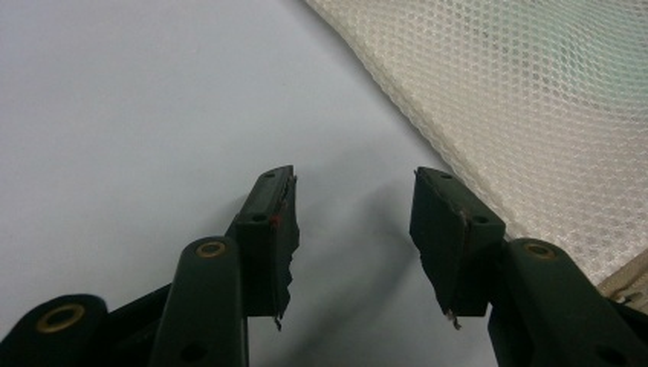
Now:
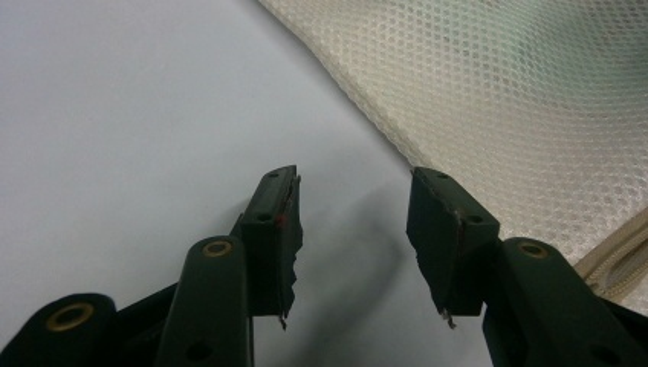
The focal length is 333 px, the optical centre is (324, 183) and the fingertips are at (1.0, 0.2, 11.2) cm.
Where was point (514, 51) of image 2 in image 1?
[555, 49]
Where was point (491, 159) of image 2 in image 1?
[528, 159]
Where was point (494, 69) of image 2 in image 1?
[534, 67]
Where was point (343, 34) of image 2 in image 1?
[379, 25]
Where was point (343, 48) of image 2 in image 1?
[379, 39]
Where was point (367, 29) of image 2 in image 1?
[404, 21]
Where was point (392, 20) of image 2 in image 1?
[430, 13]
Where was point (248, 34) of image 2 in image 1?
[280, 21]
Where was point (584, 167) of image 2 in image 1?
[627, 172]
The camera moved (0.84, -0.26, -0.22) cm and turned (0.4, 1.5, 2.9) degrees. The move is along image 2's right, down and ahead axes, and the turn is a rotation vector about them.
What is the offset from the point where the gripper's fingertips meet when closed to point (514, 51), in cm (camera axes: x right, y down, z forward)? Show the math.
In image 1: (555, 49)
Lens distortion: small
Without the rotation = (555, 49) rotated by (-0.4, -1.5, -2.9) degrees = (535, 43)
Disparity in x = 535 - 514 = 21 px
Pixels from centre = 535 - 324 = 211 px
Depth = (focal length × move right - pixels from centre × move ahead) / disparity = (333 × 0.84 - 211 × (-0.22)) / 21 = (279.72 - (-46.42)) / 21 = 326.14 / 21 = 15.5 cm
Right of the camera = (x - centre x) × depth / focal length = (514 - 324) × 15.5 / 333 = 8.8 cm
Down from the camera = (y - centre y) × depth / focal length = (51 - 183) × 15.5 / 333 = -6.1 cm
Offset = (right, down, depth) - fingertips = (8.8, -6.1, 15.5) - (1.0, 0.2, 11.2) = (7.8, -6.3, 4.3) cm
Between the fingers? no
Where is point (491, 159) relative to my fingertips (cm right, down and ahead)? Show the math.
In image 1: (528, 159)
Lens distortion: small
Without the rotation = (528, 159) rotated by (-0.4, -1.5, -2.9) degrees = (515, 152)
Disparity in x = 515 - 491 = 24 px
Pixels from centre = 515 - 324 = 191 px
Depth = (focal length × move right - pixels from centre × move ahead) / disparity = (333 × 0.84 - 191 × (-0.22)) / 24 = (279.72 - (-42.02)) / 24 = 321.74 / 24 = 13.4 cm
Right of the camera = (x - centre x) × depth / focal length = (491 - 324) × 13.4 / 333 = 6.7 cm
Down from the camera = (y - centre y) × depth / focal length = (159 - 183) × 13.4 / 333 = -1.0 cm
Offset = (right, down, depth) - fingertips = (6.7, -1.0, 13.4) - (1.0, 0.2, 11.2) = (5.7, -1.2, 2.2) cm
Between the fingers? no
